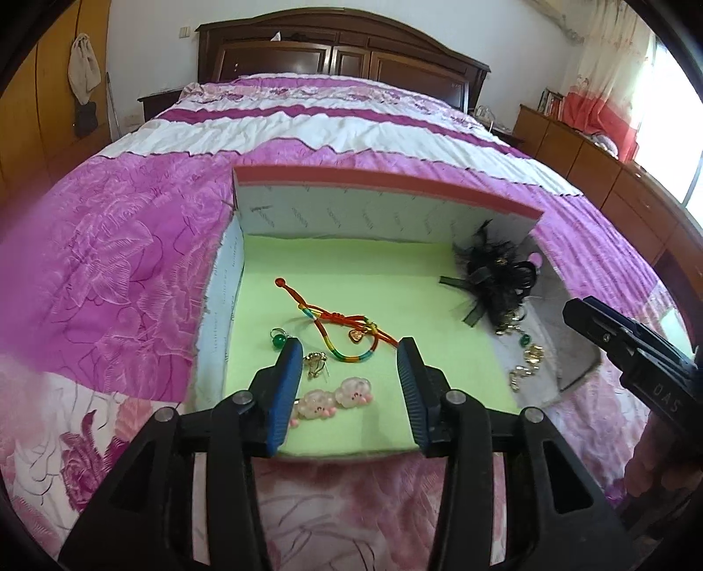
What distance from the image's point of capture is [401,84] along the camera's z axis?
141.2 cm

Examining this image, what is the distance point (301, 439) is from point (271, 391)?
6.9 cm

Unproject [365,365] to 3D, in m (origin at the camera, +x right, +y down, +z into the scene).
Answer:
(0.012, 0.055, 0.169)

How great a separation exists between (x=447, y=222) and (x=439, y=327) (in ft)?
0.289

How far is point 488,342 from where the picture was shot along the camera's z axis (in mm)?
194

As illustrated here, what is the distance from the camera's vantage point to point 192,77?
4.091ft

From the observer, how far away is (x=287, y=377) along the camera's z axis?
0.092 meters

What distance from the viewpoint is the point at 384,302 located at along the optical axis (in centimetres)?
20.7

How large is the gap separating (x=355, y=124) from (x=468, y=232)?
504 millimetres

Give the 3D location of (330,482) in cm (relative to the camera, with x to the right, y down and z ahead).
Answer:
(-0.9, 10.8, 11.4)

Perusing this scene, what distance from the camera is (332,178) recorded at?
0.576 feet

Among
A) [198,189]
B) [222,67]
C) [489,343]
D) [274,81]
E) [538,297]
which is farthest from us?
[222,67]

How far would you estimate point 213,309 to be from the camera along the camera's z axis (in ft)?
0.455

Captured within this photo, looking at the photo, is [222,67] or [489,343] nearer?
[489,343]

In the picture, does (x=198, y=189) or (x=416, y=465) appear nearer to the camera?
(x=416, y=465)

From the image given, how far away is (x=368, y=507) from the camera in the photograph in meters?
0.107

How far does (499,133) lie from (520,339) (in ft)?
6.489

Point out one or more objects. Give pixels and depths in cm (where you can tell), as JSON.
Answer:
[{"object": "small green-stone ring", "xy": [278, 338]}, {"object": "pink box", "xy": [387, 193], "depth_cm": 19.0}, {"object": "gold earring", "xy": [315, 363], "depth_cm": 16.4}]
